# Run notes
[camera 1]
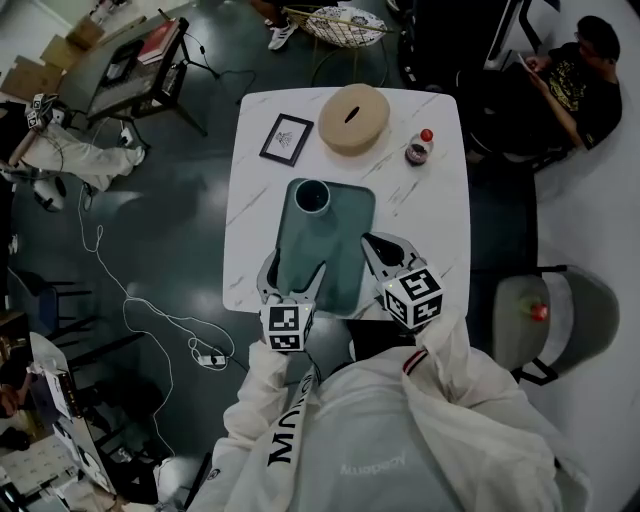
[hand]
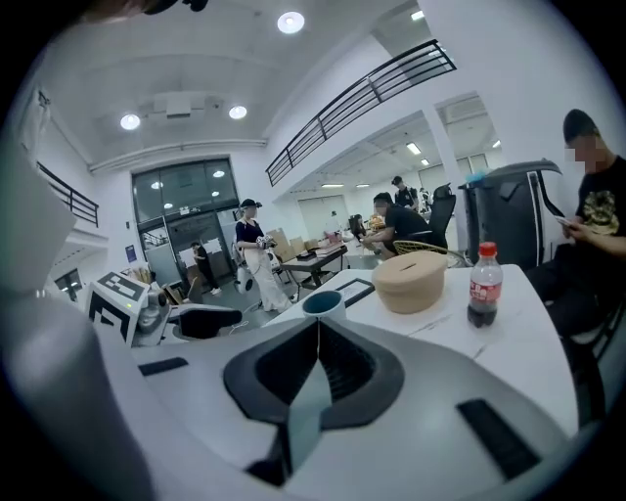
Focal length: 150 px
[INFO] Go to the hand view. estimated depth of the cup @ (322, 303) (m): 0.3
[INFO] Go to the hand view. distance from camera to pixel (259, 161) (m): 5.2
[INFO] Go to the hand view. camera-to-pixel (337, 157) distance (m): 3.0
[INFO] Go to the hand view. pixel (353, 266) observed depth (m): 3.1
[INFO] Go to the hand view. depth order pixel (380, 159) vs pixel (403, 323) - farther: pixel (380, 159)
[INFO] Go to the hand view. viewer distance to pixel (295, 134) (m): 3.8
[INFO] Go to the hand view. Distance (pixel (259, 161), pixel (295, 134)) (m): 2.1
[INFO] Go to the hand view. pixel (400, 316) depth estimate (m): 0.3
